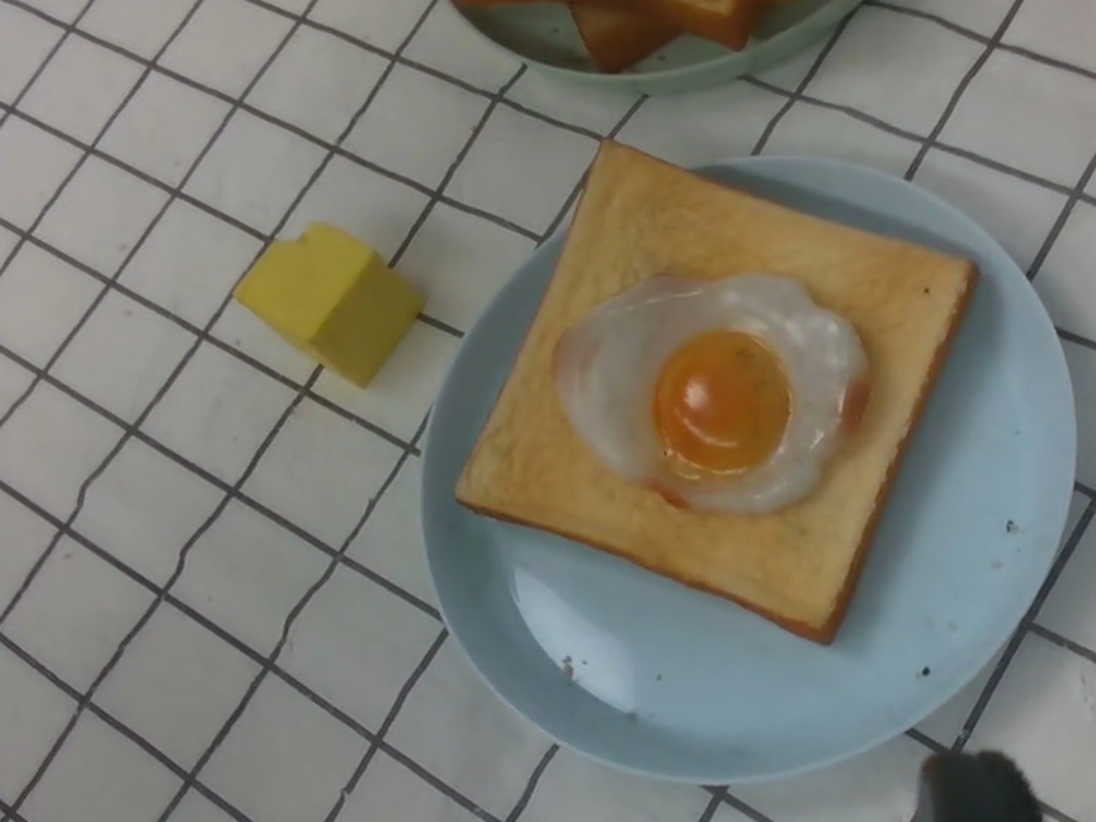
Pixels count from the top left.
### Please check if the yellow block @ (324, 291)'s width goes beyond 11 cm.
No

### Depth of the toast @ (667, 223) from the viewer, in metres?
Approximately 0.407 m

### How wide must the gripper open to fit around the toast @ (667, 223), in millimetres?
Approximately 117 mm

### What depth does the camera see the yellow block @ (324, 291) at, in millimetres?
Approximately 431 mm

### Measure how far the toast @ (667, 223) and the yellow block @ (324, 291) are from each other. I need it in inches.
Approximately 4.4 in

